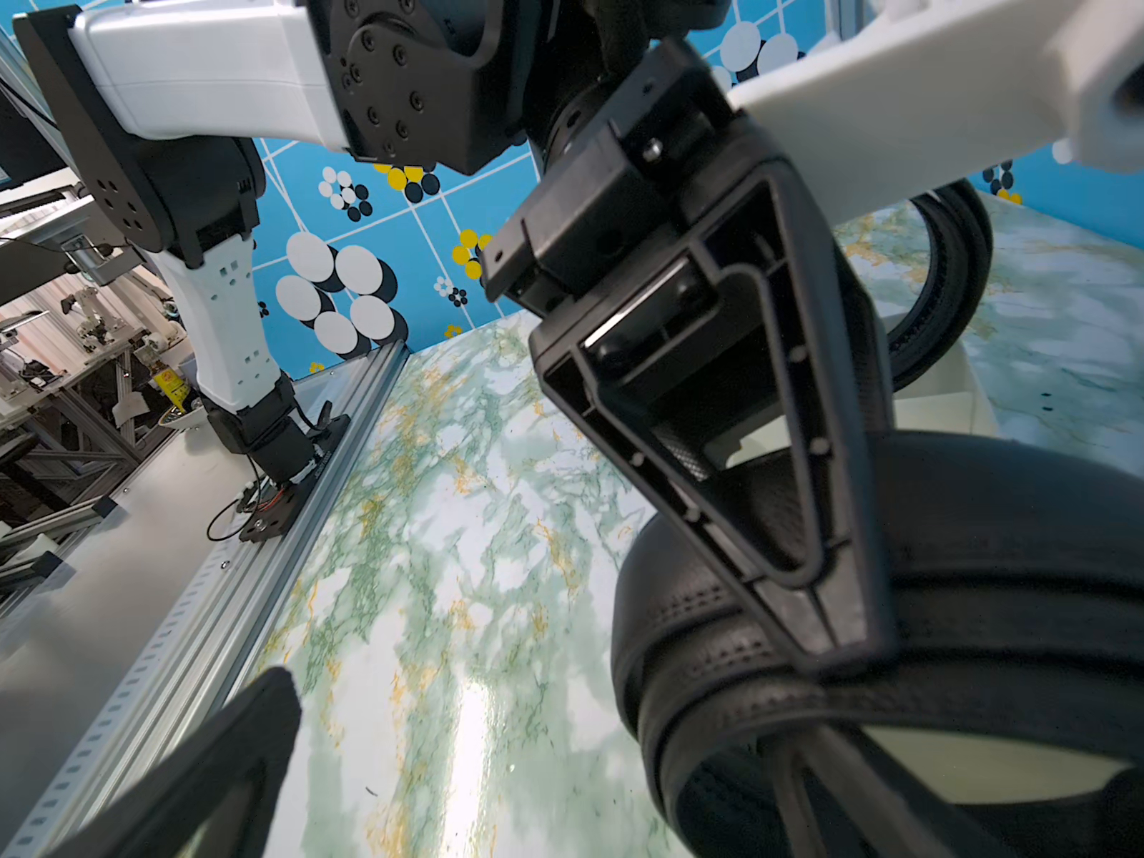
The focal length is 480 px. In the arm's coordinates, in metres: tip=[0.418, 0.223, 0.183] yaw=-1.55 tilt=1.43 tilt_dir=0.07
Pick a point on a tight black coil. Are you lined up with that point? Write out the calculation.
Tight black coil: pixel (989, 564)
Where the gripper would land if it went straight down: below the image
Offset right in the image ≈ 0.081 m
Offset up in the image ≈ 0.000 m
Image right, in the arm's axes = (cos(yaw), sin(yaw)) = (cos(-1.55), sin(-1.55)) = (0.021, -1.000)
Image up, in the arm's axes = (-sin(yaw), cos(yaw)) = (1.000, 0.021)
Move = offset right × image right + offset up × image up = 0.081 × (0.021, -1.000) + 0.000 × (1.000, 0.021) = (0.002, -0.081) m
Goal = tip + move = (0.418, 0.223) + (0.002, -0.081) = (0.420, 0.142) m
Distance to move = √(0.002² + (-0.081)²) = 0.081 m
Lined up (within 0.02 m)? 0.081 ≥ 0.02, so no
